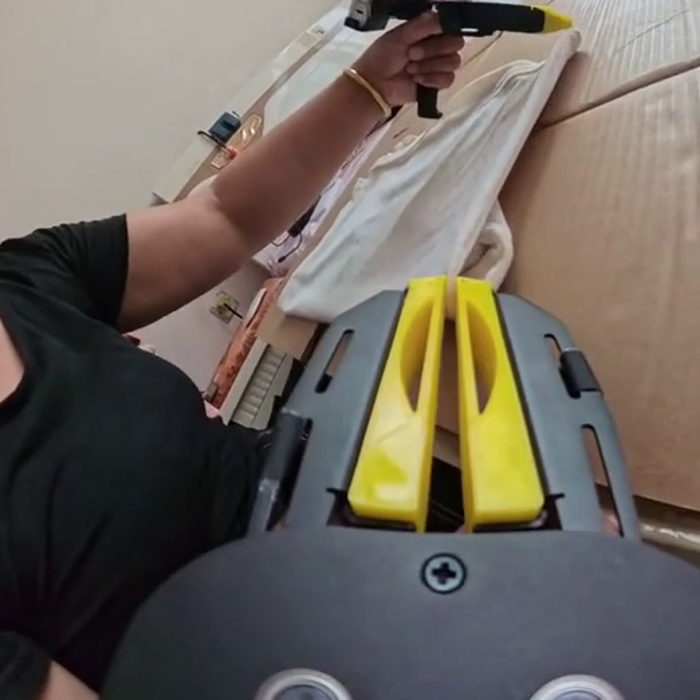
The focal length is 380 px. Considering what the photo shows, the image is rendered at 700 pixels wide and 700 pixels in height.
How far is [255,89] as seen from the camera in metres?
2.14

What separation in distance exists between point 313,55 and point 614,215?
2831mm

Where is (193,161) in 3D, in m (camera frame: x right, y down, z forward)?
(-1.005, -1.078, 2.061)

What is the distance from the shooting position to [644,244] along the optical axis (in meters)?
0.18

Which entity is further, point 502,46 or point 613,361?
point 502,46

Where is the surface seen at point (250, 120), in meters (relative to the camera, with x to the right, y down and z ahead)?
(-0.707, -1.404, 2.113)

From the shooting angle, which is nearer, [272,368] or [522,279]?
[522,279]

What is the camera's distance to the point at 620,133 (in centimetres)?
23.4

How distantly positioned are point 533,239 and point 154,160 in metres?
2.51

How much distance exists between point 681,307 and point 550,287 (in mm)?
106

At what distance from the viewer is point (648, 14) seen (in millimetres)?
246

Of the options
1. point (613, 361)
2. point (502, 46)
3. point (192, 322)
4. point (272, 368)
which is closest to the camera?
point (613, 361)

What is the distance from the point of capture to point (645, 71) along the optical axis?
0.22 metres

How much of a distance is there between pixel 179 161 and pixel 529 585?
254.7cm

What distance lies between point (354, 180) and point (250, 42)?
1.87m

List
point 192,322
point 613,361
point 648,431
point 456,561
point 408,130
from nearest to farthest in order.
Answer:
point 456,561
point 648,431
point 613,361
point 408,130
point 192,322

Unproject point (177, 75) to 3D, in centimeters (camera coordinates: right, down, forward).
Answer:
(-127.3, -171.4, 201.2)

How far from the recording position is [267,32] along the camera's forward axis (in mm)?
2137

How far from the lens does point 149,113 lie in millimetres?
2005

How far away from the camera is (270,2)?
2080mm

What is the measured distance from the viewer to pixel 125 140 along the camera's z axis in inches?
78.27

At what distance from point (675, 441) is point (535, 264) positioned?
181mm

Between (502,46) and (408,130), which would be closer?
(502,46)
